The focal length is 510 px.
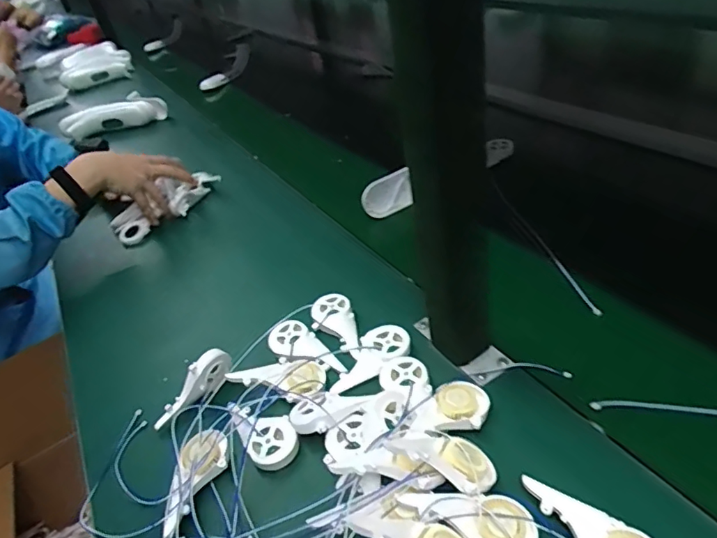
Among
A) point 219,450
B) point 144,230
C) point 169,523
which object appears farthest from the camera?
point 144,230

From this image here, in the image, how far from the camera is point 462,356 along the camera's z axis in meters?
0.49

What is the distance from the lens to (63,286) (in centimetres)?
72.9

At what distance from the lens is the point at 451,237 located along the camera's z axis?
0.40m

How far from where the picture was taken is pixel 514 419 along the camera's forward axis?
0.44 m

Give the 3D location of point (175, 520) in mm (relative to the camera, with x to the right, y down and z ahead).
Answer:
(-146, 201, 395)

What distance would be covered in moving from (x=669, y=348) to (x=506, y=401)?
0.846 feet

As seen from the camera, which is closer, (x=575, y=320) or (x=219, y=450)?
(x=219, y=450)

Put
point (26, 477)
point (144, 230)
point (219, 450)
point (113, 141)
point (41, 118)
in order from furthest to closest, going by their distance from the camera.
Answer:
point (41, 118), point (113, 141), point (26, 477), point (144, 230), point (219, 450)

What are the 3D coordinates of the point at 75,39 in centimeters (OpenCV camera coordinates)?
(-130.1, -105.6, 224.2)

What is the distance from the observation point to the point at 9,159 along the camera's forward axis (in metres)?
0.96

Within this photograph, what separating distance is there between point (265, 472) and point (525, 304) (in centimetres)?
37.0

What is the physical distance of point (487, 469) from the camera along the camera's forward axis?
15.40 inches

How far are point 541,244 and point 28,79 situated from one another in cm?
241.8

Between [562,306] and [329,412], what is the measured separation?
1.096 ft

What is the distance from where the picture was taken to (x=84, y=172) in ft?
2.34

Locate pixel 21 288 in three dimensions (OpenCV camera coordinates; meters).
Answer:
(-0.618, 0.037, 0.886)

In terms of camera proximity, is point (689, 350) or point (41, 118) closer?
point (689, 350)

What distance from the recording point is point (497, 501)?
1.221 feet

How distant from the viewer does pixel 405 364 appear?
483mm

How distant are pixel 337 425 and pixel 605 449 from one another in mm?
217

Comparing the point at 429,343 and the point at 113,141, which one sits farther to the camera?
the point at 113,141

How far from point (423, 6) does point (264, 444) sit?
14.10 inches
